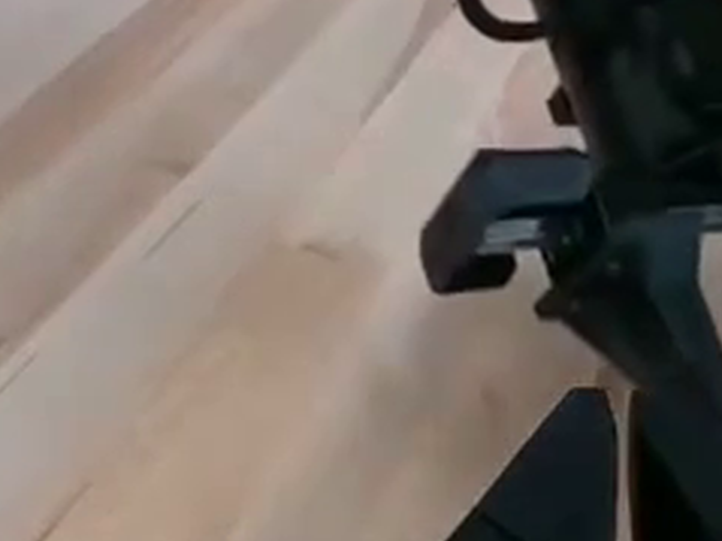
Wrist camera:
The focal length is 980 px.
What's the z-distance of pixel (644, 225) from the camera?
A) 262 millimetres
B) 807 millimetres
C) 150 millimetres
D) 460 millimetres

A)

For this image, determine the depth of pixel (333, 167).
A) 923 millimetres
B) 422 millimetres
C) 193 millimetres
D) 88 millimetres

B)

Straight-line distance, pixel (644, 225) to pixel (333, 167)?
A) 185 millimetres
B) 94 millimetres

A)

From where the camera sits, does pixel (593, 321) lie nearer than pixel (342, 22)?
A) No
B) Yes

B)

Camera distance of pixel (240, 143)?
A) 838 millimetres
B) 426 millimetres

B)

